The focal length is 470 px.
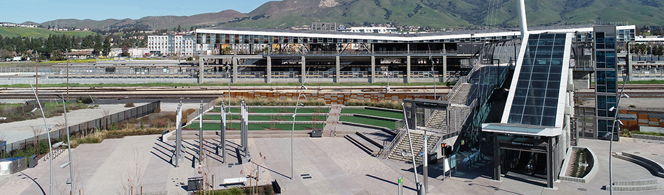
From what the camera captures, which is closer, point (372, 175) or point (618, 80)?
point (372, 175)

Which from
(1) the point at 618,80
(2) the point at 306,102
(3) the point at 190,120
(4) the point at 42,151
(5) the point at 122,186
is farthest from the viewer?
(1) the point at 618,80

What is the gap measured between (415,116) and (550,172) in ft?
36.3

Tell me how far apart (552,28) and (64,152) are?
75.1 metres

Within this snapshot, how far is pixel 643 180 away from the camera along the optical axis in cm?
2241

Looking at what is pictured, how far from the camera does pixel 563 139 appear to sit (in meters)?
27.3

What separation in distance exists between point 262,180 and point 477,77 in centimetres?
2124

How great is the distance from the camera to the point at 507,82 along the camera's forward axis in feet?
118

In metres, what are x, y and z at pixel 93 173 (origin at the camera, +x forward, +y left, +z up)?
(25.84, 13.05, -4.17)

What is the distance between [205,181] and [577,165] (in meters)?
21.1

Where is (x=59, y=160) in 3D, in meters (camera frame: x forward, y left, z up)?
(29.05, 16.79, -3.85)

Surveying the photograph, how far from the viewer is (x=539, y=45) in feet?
96.6

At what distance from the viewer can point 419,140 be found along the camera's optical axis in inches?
1202

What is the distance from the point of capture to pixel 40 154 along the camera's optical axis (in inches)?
1193

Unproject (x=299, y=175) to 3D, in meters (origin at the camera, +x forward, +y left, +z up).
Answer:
(25.56, 1.74, -4.23)

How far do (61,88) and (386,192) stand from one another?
224 ft

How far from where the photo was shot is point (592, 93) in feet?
185

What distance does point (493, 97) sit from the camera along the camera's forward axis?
34.9 meters

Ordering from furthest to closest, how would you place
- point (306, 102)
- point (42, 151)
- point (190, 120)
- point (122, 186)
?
point (306, 102) > point (190, 120) > point (42, 151) > point (122, 186)

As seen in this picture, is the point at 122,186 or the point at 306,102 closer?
the point at 122,186

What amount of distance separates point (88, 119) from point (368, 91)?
33851 millimetres

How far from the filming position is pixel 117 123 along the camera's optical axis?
4191 centimetres

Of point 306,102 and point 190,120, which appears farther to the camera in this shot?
point 306,102
